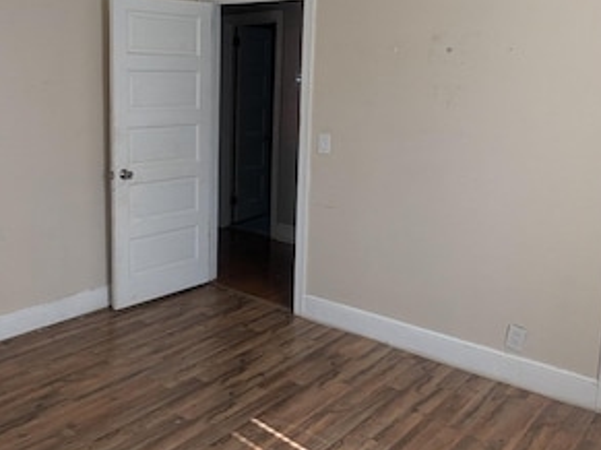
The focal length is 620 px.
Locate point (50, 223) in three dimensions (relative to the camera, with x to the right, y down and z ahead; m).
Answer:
(-1.52, -0.01, 3.58)

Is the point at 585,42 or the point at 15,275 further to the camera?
the point at 15,275

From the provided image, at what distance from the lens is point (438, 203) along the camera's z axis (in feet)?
11.2

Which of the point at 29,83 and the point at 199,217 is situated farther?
the point at 199,217

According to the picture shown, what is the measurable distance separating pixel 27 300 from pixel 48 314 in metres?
0.17

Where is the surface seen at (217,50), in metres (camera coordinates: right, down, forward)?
(-0.60, -1.24, 4.23)

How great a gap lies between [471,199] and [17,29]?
2.61m

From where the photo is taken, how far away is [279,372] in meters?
3.34

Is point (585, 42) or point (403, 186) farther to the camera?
point (403, 186)

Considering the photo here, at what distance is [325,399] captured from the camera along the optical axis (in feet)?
10.2

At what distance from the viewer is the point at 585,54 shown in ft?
9.50

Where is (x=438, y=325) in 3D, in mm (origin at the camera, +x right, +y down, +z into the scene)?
(734, 533, 3555)

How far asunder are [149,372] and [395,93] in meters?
2.01

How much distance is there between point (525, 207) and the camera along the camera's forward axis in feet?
10.4

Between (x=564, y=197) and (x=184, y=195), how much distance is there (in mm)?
2366

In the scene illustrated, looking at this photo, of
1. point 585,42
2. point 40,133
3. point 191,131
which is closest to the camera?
point 585,42

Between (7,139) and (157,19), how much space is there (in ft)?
4.06

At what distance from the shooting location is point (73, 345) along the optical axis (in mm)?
3450

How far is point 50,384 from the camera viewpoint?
302 centimetres

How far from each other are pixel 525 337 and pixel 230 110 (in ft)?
11.6

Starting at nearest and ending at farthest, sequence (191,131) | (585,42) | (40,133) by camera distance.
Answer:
(585,42) → (40,133) → (191,131)

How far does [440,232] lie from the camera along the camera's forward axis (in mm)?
3449

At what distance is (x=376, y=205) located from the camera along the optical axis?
3641 mm
